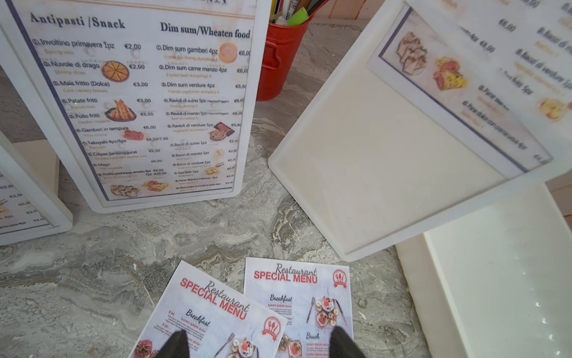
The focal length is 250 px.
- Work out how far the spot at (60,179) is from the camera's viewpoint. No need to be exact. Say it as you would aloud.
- Twenty-five centimetres
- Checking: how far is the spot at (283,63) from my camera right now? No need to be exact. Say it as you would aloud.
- Thirty-three centimetres
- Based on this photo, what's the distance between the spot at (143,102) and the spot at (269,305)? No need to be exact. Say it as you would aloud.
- Twenty-three centimetres
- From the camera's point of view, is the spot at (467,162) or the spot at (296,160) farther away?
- The spot at (296,160)
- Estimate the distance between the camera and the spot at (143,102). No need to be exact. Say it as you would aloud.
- Eighteen centimetres
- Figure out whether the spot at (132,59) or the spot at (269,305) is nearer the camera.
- The spot at (132,59)
